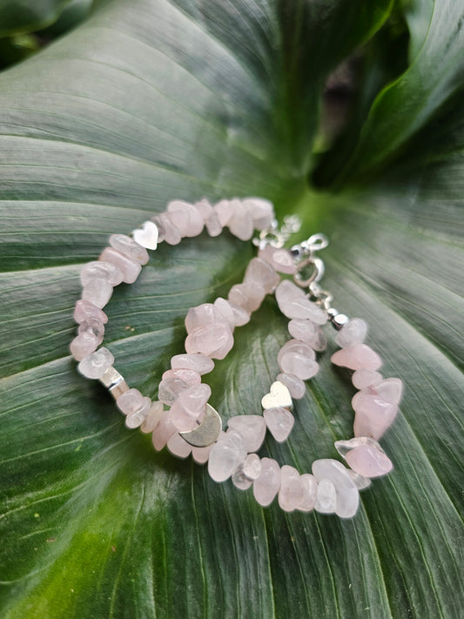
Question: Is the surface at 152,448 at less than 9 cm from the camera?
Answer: nope

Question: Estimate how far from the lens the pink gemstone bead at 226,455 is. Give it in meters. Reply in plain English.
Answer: From the lens, the pink gemstone bead at 226,455 is about 0.15 m away.

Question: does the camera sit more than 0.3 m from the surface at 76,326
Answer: nope

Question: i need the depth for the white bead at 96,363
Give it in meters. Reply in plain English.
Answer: The estimated depth of the white bead at 96,363 from the camera is 0.15 m.

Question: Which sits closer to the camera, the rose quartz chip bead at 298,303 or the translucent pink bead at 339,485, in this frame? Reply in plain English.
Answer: Comparing the rose quartz chip bead at 298,303 with the translucent pink bead at 339,485, the nearer to the camera is the translucent pink bead.

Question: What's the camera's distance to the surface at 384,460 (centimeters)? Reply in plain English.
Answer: From where the picture was taken, the surface at 384,460 is about 15 cm away.

